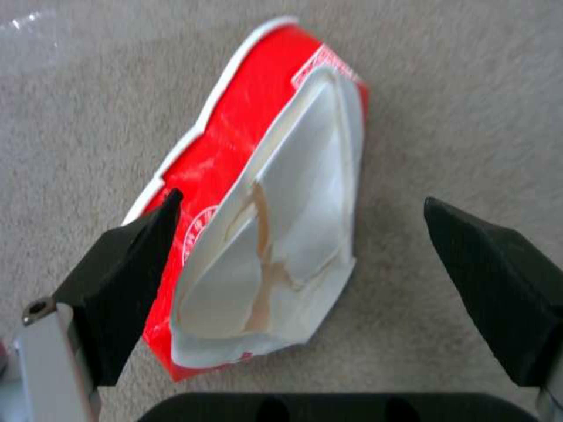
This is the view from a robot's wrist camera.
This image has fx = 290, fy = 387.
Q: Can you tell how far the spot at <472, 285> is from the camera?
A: about 9.2cm
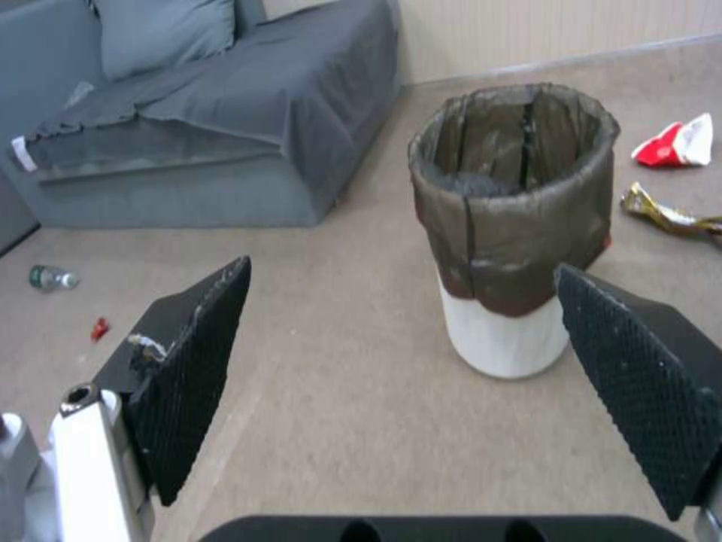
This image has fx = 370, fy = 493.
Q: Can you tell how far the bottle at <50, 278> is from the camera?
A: about 119.0cm
